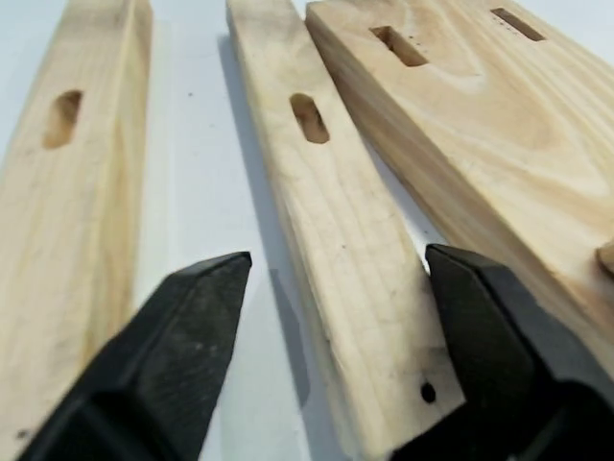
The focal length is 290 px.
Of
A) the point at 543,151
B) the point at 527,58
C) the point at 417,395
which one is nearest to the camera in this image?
the point at 417,395

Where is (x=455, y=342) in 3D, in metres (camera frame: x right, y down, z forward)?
(0.034, 0.025, 0.074)

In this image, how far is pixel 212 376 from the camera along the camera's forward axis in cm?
7.1

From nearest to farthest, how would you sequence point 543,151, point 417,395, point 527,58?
point 417,395, point 543,151, point 527,58

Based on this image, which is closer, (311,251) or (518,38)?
(311,251)

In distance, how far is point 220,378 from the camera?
7.5cm

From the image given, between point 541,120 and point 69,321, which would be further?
point 541,120

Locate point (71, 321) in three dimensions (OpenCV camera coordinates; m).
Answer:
(-0.066, 0.020, 0.077)

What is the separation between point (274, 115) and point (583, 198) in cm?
12.2

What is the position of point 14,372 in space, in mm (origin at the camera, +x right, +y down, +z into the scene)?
(-73, 30, 68)

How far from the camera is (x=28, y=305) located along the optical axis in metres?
0.074

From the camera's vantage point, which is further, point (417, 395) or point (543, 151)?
point (543, 151)

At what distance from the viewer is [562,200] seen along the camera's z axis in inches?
4.11

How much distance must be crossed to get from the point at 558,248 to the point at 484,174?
0.035 meters

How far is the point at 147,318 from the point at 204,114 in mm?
141

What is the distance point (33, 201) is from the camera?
0.089 m

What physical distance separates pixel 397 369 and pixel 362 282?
0.082ft

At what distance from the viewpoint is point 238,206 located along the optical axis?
13.5 cm

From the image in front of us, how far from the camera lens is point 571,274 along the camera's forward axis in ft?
0.287

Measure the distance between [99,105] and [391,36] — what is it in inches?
6.06

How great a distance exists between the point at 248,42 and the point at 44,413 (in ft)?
0.537

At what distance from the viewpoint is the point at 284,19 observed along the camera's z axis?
167mm

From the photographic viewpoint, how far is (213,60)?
0.189m
